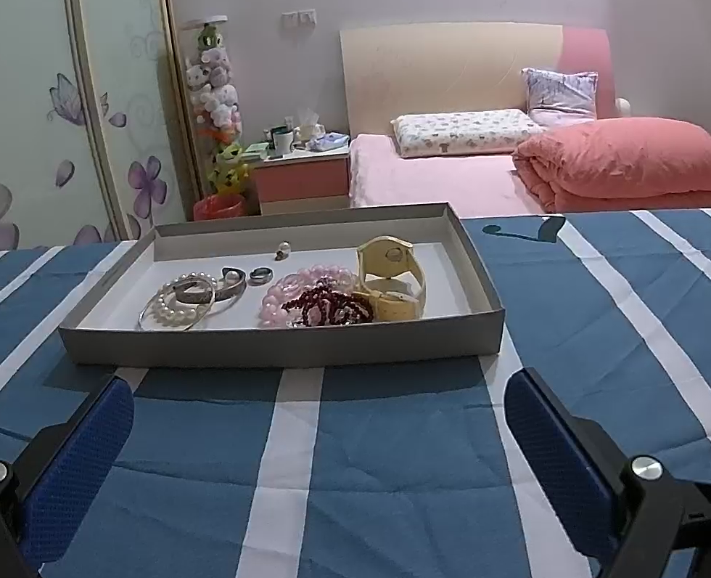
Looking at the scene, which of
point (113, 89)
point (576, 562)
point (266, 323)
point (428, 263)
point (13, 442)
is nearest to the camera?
point (576, 562)

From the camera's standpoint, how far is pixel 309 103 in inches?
85.82

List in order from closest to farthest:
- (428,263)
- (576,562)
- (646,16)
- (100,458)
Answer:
(100,458)
(576,562)
(428,263)
(646,16)

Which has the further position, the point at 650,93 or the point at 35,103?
the point at 650,93

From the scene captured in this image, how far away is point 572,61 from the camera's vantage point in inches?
76.51

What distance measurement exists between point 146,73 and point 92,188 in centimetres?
71.9

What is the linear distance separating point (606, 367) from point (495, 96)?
213.8cm

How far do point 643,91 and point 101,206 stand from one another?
9.450 feet

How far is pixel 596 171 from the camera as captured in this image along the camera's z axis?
3.492ft

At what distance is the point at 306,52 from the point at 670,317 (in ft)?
7.198

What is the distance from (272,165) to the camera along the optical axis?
1999 mm

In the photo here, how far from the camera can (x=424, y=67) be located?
2017 mm

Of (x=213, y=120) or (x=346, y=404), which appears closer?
(x=346, y=404)

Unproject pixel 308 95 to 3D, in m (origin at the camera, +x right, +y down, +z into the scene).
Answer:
(-0.233, -0.997, 2.157)

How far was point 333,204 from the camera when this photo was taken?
207.9 cm

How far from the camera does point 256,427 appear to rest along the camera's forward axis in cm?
25.5

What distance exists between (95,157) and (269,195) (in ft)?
2.828

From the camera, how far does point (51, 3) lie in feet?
3.393

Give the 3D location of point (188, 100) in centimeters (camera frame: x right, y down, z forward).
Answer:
(-90.1, -101.8, 216.4)

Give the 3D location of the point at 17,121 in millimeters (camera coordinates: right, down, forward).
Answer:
(-1006, -480, 987)

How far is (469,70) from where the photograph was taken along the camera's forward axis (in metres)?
2.011

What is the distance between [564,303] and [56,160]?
59.00 inches

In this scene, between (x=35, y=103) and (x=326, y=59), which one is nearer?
(x=35, y=103)
